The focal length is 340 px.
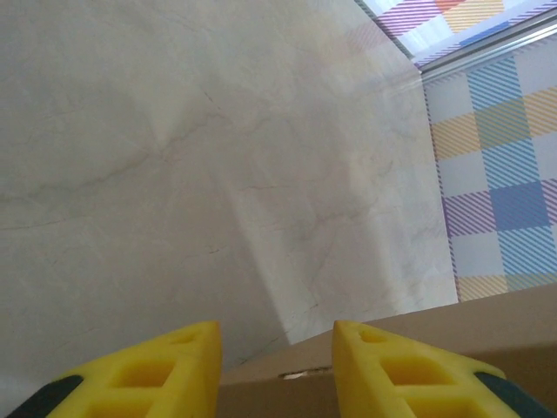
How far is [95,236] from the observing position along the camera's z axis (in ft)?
0.583

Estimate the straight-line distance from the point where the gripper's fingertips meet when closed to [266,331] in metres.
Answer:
0.177

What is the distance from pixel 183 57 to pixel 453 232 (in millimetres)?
702

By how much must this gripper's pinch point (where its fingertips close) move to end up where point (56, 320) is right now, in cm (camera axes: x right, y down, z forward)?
(-10.2, 1.6, 6.5)

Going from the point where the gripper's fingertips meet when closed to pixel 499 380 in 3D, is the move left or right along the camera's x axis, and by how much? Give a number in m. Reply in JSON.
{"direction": "right", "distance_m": 0.040}

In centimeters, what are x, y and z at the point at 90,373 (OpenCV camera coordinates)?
(-3.5, 3.1, 6.5)

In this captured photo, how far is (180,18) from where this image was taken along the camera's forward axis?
0.247 metres

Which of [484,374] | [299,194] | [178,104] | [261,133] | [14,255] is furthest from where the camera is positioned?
[299,194]

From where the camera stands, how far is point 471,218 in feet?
2.388

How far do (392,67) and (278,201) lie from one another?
0.443 metres

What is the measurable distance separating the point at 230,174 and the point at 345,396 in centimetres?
19.9

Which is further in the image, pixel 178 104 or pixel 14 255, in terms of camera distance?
pixel 178 104

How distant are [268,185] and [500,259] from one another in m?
0.623

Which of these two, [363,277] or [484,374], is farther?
[363,277]

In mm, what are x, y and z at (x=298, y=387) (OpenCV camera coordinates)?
(8, 61, 117)

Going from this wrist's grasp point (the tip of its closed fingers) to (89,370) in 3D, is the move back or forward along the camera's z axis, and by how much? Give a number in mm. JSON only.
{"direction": "back", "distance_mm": 27}

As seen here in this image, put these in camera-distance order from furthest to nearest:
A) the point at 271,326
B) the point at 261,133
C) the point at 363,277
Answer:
the point at 363,277, the point at 261,133, the point at 271,326

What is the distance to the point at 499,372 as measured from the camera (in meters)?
0.063

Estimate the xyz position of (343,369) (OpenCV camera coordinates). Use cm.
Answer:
(1.7, 3.8, 8.2)

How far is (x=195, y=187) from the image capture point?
0.232m

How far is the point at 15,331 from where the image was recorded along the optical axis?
14.6cm

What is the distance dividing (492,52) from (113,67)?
30.73 inches

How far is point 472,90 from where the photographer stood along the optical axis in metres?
0.742

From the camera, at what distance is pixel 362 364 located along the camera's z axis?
67 millimetres

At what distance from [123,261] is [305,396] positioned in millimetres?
122

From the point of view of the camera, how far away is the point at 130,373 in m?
0.070

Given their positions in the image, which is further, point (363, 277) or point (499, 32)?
point (499, 32)
